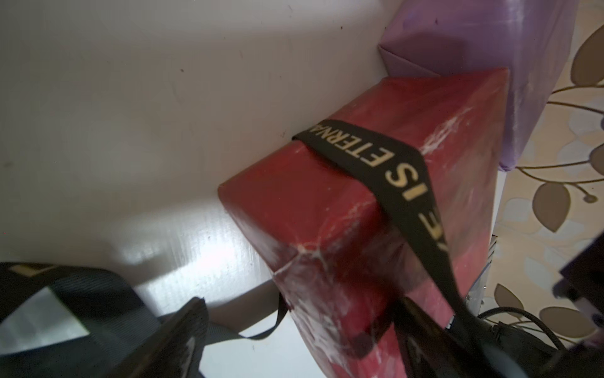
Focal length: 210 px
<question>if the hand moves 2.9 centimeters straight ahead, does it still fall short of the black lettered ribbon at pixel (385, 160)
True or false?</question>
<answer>false</answer>
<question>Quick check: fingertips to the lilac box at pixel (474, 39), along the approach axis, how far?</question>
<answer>~7.1 centimeters</answer>
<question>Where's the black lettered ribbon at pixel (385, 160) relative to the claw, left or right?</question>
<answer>right</answer>
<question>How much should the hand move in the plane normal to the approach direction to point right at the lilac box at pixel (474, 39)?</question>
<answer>right by 9.2 centimeters, up by 10.4 centimeters</answer>
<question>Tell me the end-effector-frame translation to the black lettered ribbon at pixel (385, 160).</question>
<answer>right by 3.2 centimeters, up by 6.1 centimeters, forward by 1.4 centimeters</answer>
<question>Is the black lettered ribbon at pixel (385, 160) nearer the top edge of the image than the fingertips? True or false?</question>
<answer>true</answer>
